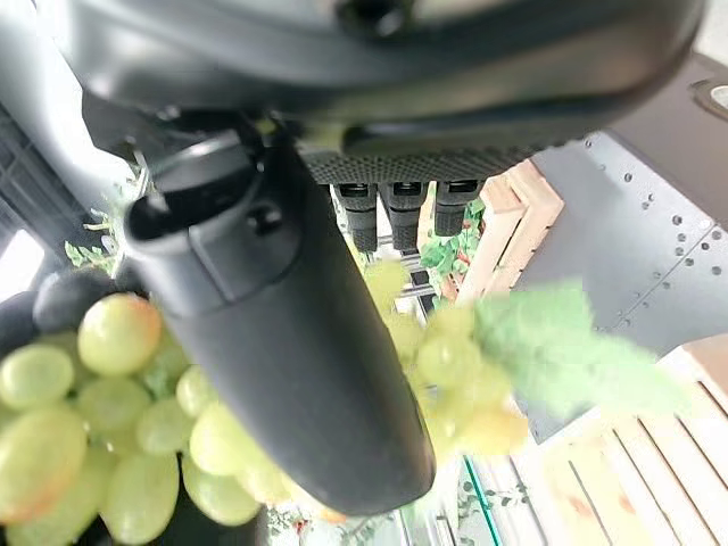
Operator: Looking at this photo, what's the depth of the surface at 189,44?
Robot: approximately 4.2 cm
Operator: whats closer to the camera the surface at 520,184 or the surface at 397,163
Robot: the surface at 397,163
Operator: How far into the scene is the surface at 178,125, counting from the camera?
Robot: approximately 5.2 cm
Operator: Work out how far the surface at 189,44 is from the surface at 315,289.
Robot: approximately 3.7 cm
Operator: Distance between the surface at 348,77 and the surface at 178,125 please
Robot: approximately 2.7 cm
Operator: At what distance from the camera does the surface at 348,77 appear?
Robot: approximately 4.4 cm
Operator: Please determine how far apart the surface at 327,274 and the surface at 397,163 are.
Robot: approximately 2.9 cm
